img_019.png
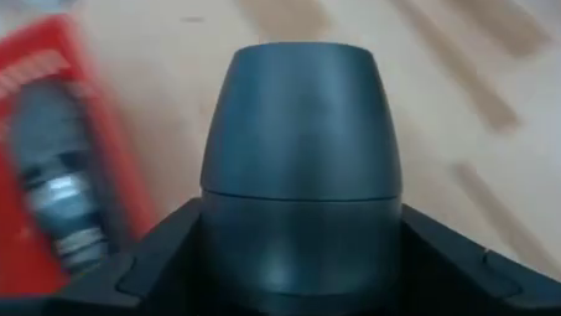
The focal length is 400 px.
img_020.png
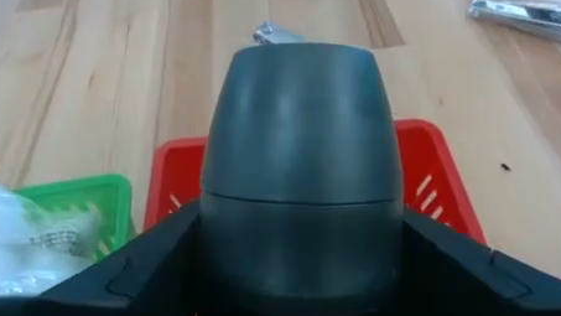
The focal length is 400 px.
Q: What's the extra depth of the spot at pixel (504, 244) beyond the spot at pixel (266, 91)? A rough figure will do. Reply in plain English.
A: Compared with the spot at pixel (266, 91), the spot at pixel (504, 244) is farther from the lens by 11 centimeters.
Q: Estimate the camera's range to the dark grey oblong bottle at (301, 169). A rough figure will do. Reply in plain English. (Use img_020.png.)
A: The scene depth at the dark grey oblong bottle at (301, 169) is 8 centimeters.
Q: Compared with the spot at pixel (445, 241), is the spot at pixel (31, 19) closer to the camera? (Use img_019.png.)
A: Nope
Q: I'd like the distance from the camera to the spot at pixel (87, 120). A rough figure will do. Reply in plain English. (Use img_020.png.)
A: The spot at pixel (87, 120) sits 25 centimeters from the camera.
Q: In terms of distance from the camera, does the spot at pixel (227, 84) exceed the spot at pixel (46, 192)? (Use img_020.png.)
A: Nope
